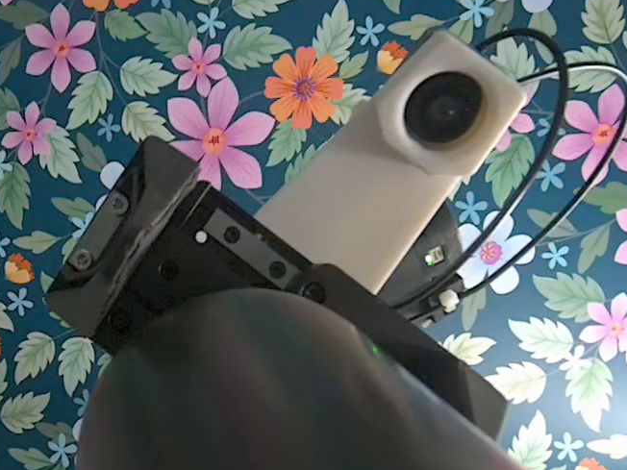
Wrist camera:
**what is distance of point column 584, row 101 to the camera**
89 centimetres

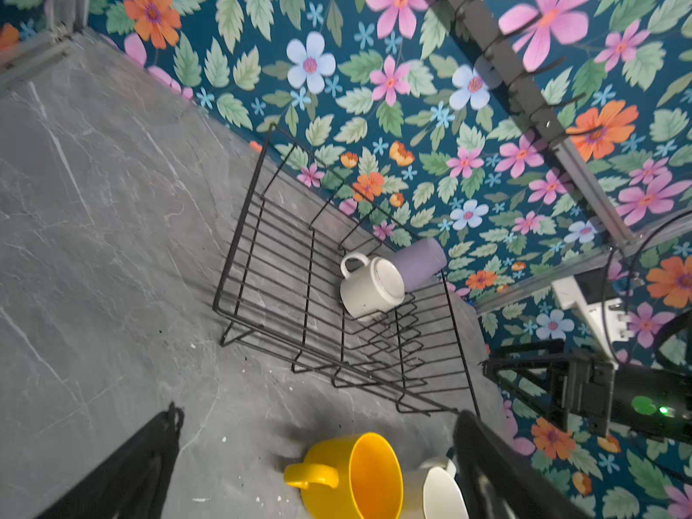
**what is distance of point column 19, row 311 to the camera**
24 centimetres

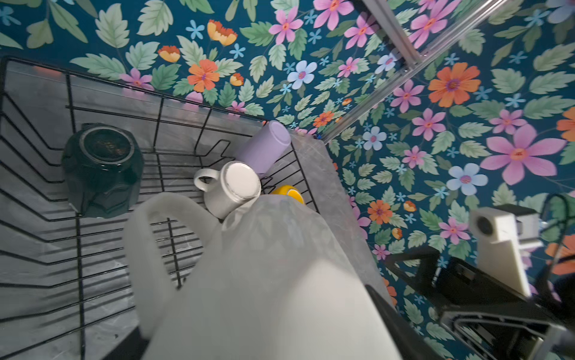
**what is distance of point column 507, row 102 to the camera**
54 centimetres

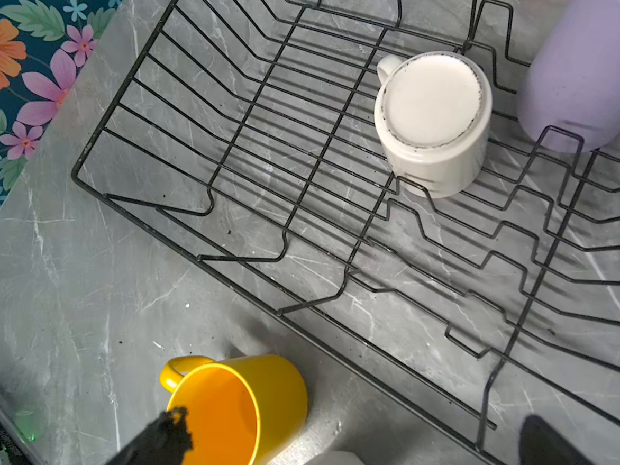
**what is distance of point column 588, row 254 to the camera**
28 centimetres

